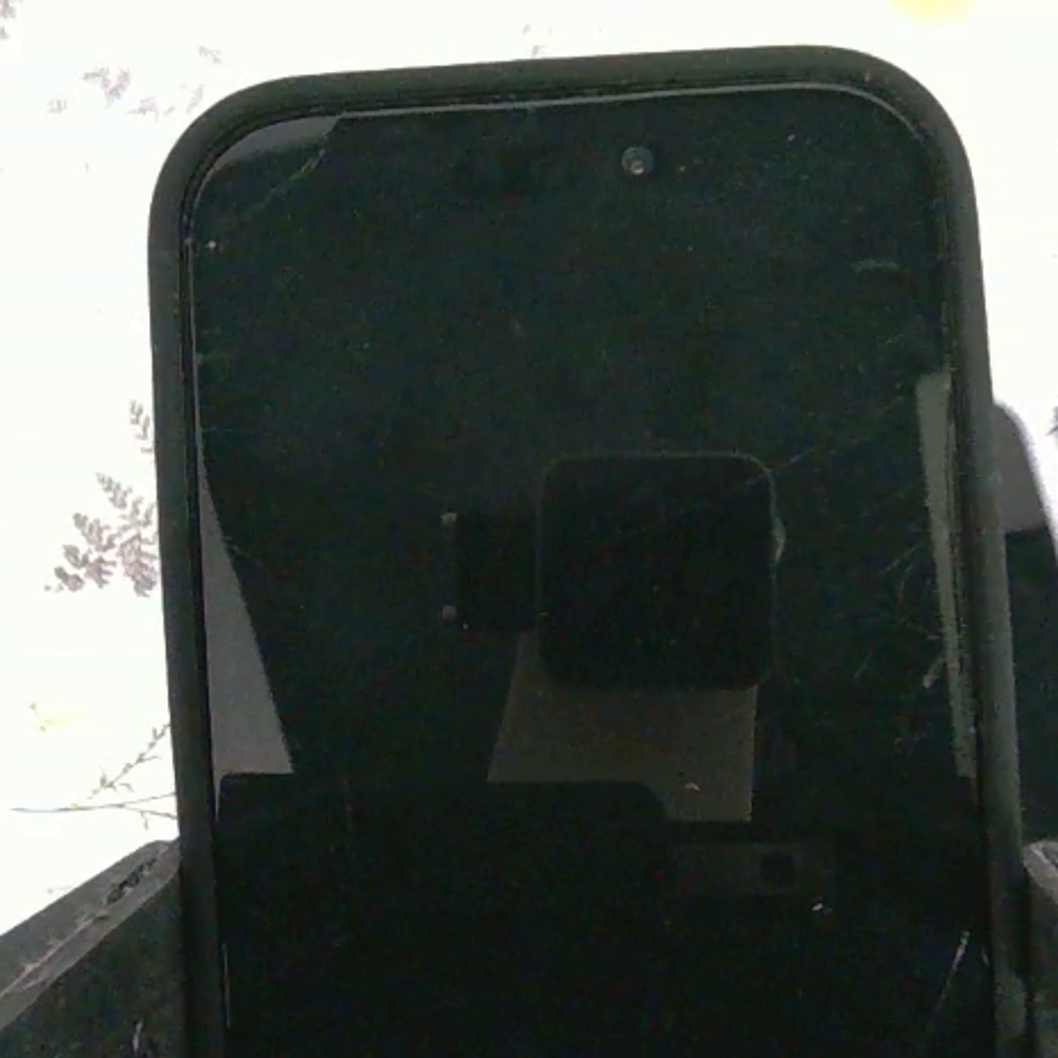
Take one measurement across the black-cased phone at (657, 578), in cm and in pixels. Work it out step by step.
Actual size ≈ 7.5 cm
Edge pixels: (167, 605), (999, 560)
Size in the image = √((999 - 167)² + (605 - 560)²) = 833 px
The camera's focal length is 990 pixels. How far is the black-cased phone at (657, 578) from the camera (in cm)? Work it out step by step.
Distance from the camera = focal length · actual size / size in the image = 990 · 7.5 / 833 = 8.9 cm
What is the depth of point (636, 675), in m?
0.087
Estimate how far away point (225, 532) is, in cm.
8.8
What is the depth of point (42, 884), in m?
0.220
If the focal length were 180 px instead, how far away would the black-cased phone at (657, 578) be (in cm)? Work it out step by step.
Distance from the camera = focal length · actual size / size in the image = 180 · 7.5 / 833 = 1.6 cm
